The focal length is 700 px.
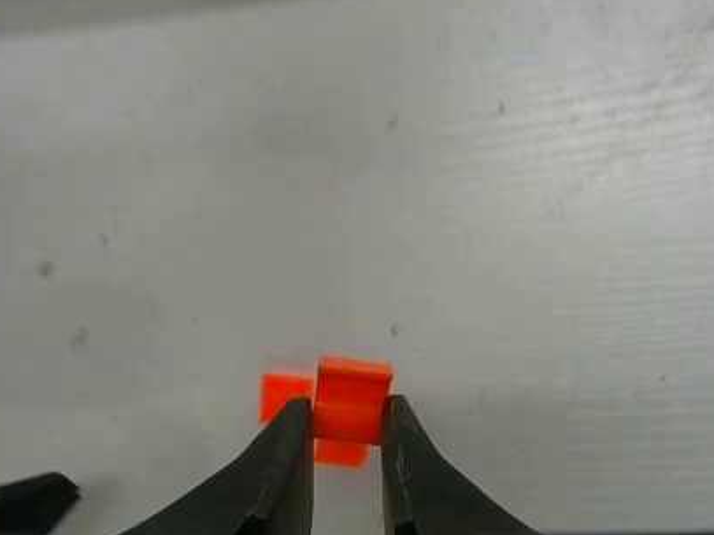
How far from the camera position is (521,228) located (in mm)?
205

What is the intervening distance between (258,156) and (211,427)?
0.292 feet

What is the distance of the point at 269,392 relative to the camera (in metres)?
0.22

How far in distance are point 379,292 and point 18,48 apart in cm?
15.1

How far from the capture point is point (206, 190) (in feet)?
0.75

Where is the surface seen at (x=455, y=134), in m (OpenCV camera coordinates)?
(0.029, -0.040, 0.210)

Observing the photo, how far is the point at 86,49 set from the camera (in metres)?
0.24

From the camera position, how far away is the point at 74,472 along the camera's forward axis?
0.24 metres

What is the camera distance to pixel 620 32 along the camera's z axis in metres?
0.20

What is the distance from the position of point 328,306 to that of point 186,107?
0.08m

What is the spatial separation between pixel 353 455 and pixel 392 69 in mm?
119

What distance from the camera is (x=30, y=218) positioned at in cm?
24.3

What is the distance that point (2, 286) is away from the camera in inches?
9.65

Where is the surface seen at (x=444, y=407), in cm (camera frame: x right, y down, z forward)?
(2.7, 4.3, 20.9)

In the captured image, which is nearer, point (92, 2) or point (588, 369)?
point (588, 369)

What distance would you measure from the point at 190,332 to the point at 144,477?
0.174 ft

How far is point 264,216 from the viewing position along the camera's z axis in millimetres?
224

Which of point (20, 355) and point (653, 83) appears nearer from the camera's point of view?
point (653, 83)

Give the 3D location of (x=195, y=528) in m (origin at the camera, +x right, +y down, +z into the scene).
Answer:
(-0.019, 0.030, 0.079)

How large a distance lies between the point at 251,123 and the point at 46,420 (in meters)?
0.12

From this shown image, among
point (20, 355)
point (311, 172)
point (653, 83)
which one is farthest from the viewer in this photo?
point (20, 355)

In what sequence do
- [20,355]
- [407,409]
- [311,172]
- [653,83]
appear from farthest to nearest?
[20,355] > [311,172] > [653,83] > [407,409]
